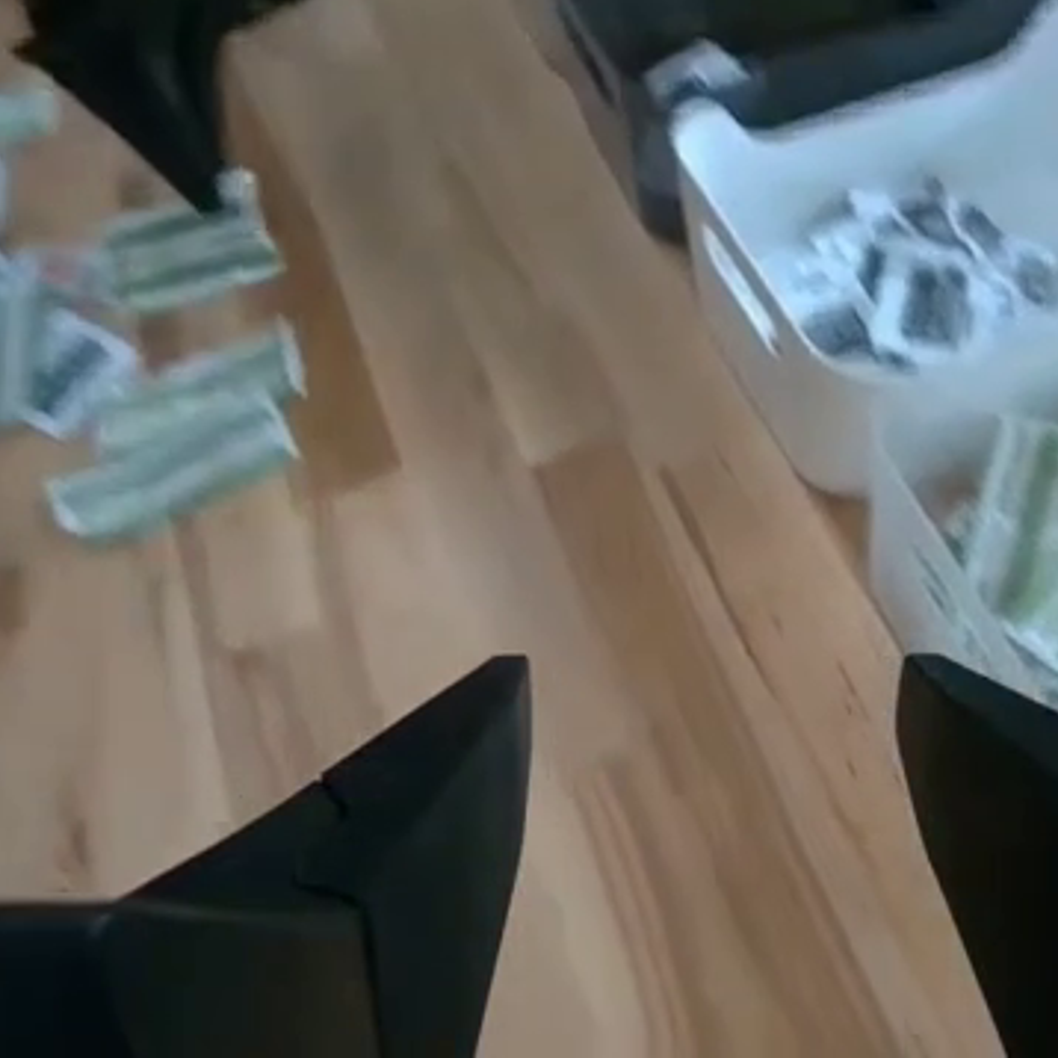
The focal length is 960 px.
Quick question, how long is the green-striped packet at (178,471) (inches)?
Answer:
3.6 in
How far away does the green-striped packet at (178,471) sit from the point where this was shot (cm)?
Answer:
37.1 cm
